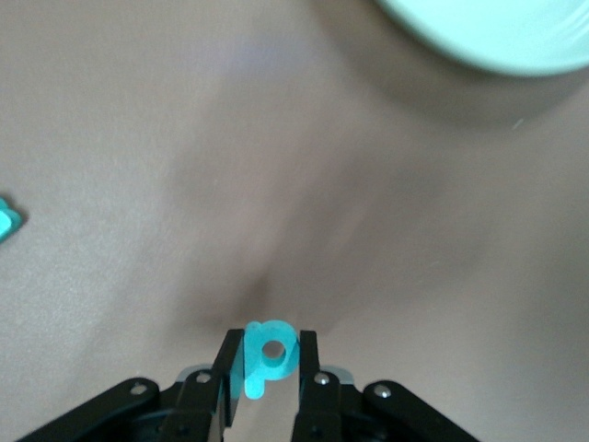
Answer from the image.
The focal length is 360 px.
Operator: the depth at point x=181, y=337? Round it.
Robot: Estimated at 17 centimeters.
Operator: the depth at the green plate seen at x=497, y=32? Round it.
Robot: Estimated at 17 centimeters.
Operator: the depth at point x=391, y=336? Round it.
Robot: Estimated at 19 centimeters.
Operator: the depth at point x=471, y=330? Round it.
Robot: Estimated at 20 centimeters.
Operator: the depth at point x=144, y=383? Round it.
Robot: Estimated at 11 centimeters.
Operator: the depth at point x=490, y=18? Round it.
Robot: Estimated at 17 centimeters.
